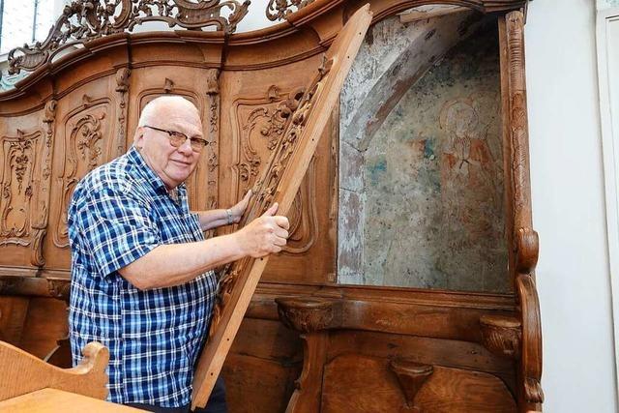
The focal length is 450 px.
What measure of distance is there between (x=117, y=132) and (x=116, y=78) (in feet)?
1.21

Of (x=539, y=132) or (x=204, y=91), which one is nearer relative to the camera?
(x=539, y=132)

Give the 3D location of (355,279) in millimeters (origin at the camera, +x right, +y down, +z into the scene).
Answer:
(258, 408, 2518)

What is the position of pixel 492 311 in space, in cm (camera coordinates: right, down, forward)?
(69, 40, 168)

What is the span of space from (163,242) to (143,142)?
37 cm

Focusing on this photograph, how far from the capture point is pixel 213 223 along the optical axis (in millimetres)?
1988

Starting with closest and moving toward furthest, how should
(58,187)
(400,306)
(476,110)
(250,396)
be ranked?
(400,306), (250,396), (476,110), (58,187)

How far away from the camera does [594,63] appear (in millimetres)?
2186

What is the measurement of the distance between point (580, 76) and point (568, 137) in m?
0.31

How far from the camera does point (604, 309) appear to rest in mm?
2062

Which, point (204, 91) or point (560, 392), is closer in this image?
point (560, 392)

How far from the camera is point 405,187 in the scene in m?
2.81

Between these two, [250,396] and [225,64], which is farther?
[225,64]

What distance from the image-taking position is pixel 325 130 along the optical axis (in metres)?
2.30

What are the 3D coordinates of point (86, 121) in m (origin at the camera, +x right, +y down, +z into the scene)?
(-1.58, -0.60, 3.17)

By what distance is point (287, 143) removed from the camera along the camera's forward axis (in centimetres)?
164

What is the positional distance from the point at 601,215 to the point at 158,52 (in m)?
2.67

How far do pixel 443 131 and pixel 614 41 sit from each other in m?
0.94

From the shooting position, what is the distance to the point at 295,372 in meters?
2.12

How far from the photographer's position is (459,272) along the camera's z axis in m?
2.65

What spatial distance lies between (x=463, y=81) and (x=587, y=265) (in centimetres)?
127

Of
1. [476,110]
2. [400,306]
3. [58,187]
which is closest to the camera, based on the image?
[400,306]

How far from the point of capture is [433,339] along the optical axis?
179 centimetres
